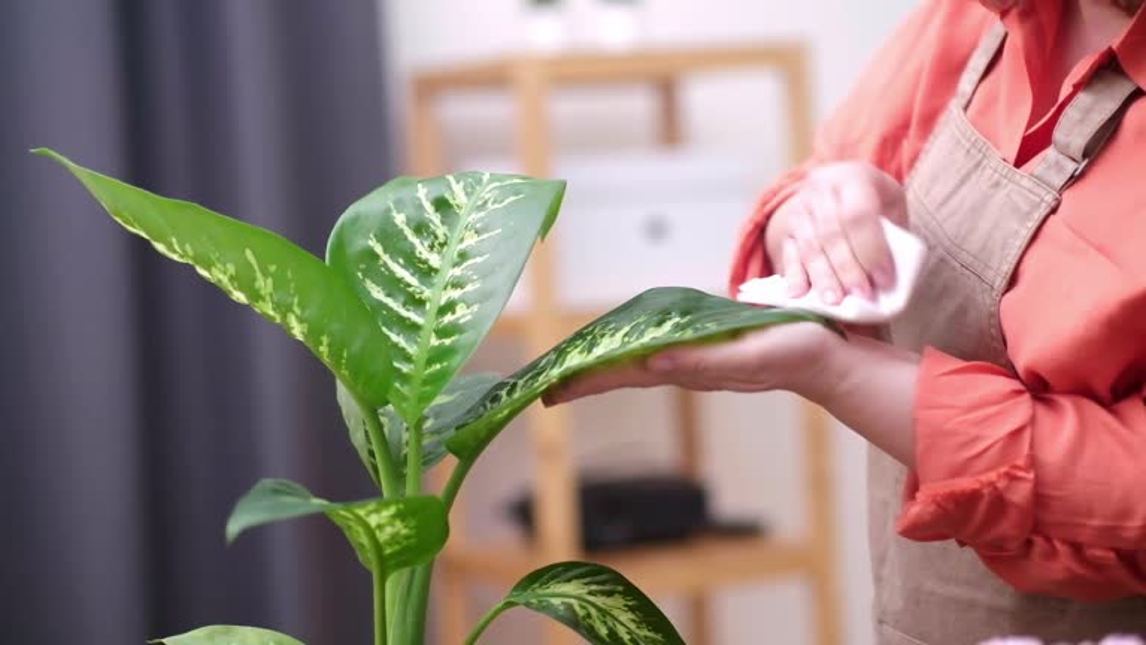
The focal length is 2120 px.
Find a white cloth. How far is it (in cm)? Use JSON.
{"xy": [851, 303], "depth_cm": 155.2}
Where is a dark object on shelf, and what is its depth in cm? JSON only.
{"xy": [640, 512], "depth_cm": 296.9}
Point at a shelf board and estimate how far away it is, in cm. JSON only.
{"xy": [608, 64], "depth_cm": 287.2}
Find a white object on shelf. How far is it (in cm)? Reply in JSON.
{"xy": [642, 226], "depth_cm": 291.3}
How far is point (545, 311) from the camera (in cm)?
282.1
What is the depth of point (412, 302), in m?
1.514
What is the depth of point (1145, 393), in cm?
157.6
